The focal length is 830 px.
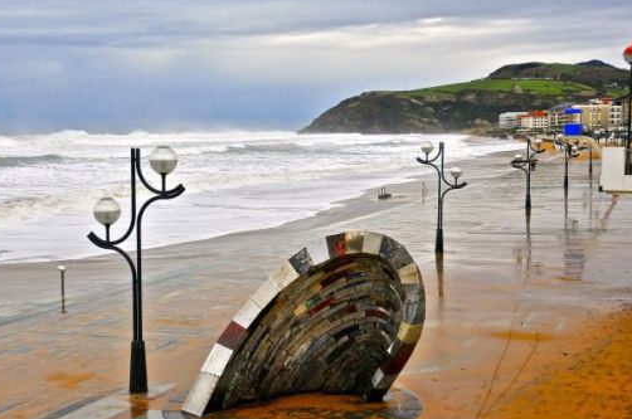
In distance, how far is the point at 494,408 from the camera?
38.6ft

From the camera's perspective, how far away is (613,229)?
106 feet

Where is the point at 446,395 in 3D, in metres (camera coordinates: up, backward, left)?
(-2.71, -12.30, -1.89)

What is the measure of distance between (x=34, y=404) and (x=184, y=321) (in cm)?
547

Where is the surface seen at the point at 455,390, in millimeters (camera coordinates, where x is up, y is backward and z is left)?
(-2695, -12564, -2066)

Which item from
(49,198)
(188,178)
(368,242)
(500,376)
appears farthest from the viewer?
(188,178)

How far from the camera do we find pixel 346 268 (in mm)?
10795

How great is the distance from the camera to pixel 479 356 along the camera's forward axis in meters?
14.5

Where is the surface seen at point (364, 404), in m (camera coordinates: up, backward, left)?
(-2.72, -11.74, -0.67)

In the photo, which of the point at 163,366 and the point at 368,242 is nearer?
the point at 368,242

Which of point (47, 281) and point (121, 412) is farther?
point (47, 281)

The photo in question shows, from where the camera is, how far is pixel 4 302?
18929 mm

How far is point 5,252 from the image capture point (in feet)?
86.7

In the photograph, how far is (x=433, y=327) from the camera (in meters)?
16.5

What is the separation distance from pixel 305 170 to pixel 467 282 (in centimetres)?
5352

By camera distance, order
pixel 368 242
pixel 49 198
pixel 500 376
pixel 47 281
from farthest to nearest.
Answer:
pixel 49 198 > pixel 47 281 > pixel 500 376 > pixel 368 242

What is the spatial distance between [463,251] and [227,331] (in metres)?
16.8

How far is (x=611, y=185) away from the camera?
2015 centimetres

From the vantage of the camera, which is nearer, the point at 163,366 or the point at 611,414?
the point at 611,414

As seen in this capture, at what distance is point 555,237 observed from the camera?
98.0 ft

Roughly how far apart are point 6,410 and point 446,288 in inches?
456

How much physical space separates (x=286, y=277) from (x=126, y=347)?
5847mm

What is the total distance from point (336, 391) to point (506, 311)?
6.72 meters
